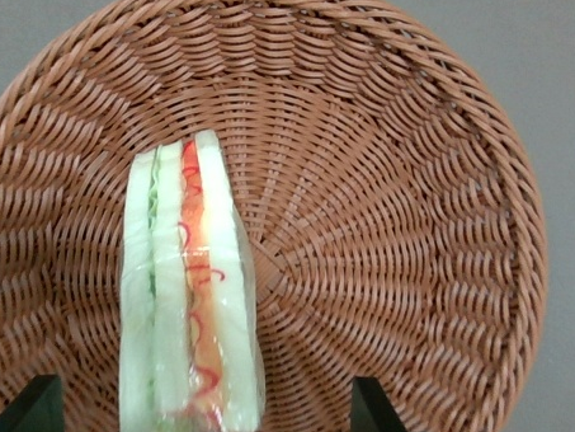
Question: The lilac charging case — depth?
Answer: I can't see the lilac charging case here.

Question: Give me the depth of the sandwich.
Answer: 183 millimeters.

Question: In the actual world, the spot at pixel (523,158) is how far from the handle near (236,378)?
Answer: No handle in view, so I can't say.

